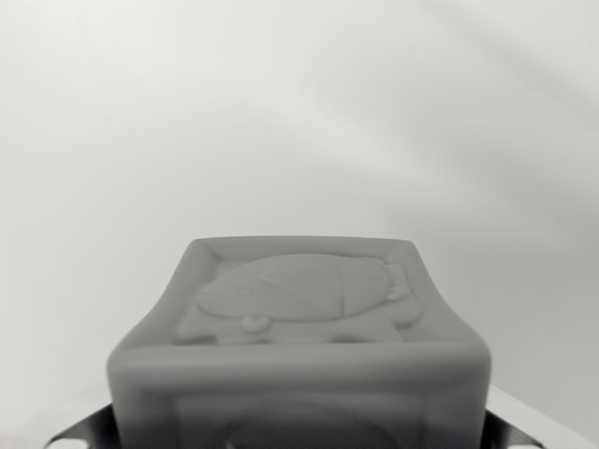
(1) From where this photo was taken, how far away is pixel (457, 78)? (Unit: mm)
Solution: around 237 millimetres
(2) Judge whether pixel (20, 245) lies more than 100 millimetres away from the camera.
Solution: yes
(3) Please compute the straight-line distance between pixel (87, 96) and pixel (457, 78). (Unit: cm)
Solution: around 18.4 centimetres
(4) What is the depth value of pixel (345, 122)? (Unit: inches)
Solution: around 9.5 inches
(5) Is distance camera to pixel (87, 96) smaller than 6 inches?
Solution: no
